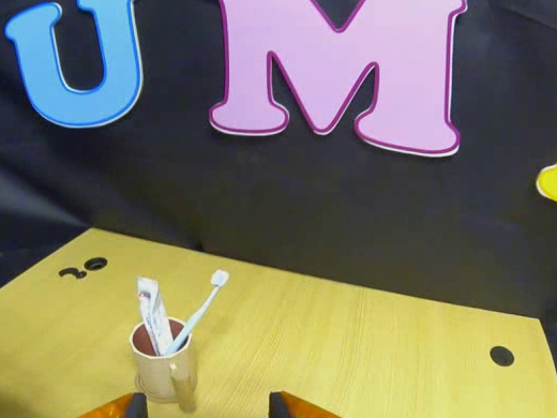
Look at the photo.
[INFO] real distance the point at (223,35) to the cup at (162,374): 21 inches
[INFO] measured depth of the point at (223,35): 17 inches
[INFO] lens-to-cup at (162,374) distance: 14 inches
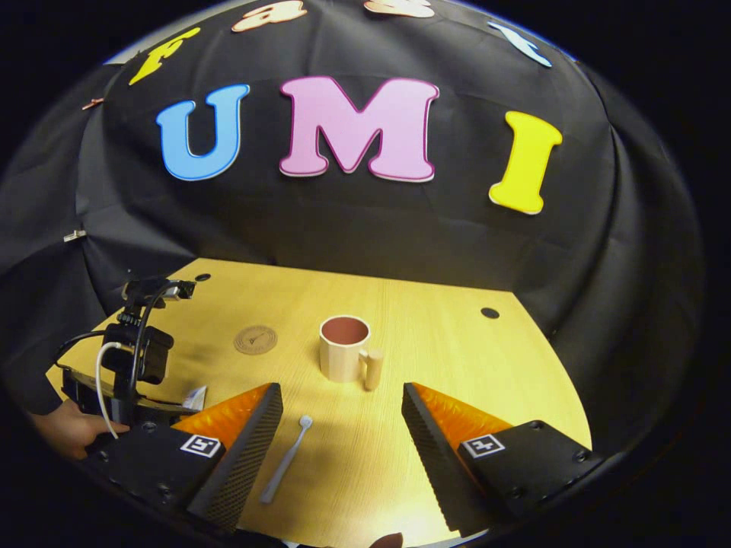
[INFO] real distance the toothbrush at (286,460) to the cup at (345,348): 8 inches
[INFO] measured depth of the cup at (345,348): 12 inches
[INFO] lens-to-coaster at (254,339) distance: 17 inches
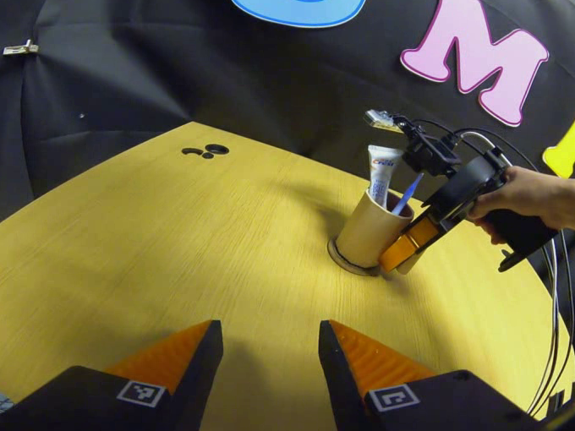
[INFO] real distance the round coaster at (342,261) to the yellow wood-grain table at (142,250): 11 inches
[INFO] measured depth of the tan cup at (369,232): 14 inches
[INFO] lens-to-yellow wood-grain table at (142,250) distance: 11 inches
